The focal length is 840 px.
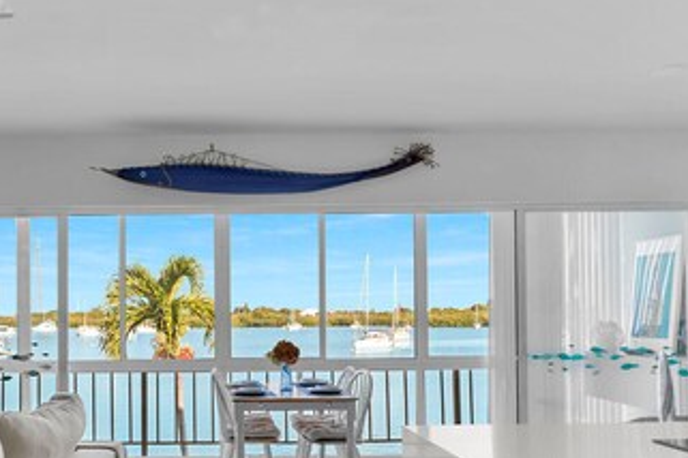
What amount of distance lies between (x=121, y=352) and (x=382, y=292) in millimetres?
2153

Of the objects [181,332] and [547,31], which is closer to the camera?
[547,31]

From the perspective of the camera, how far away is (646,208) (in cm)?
572

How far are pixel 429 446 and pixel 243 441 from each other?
2.96m

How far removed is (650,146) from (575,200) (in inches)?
22.8

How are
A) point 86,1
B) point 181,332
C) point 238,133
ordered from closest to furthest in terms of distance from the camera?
point 86,1
point 238,133
point 181,332

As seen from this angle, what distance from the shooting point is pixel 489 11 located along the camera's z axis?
338cm

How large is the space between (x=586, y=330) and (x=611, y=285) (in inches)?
15.0

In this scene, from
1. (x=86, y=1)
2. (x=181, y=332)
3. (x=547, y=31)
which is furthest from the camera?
(x=181, y=332)

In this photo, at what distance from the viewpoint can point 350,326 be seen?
649 cm

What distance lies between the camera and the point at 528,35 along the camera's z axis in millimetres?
3683

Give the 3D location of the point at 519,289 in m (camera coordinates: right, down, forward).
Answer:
(1.13, 0.41, 5.72)

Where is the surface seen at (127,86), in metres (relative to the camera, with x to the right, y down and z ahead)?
(-1.08, -0.71, 4.15)

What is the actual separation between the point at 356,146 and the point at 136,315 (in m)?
2.16

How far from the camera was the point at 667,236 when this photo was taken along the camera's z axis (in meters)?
6.03

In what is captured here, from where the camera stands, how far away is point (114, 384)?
6688mm

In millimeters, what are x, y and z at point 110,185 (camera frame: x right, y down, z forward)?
(-1473, -282, 5192)

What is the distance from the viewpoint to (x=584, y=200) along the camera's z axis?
564 centimetres

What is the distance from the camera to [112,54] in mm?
3644

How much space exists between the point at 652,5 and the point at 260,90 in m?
1.82

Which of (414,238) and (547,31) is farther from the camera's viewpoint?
(414,238)

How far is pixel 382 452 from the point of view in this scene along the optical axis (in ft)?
23.6
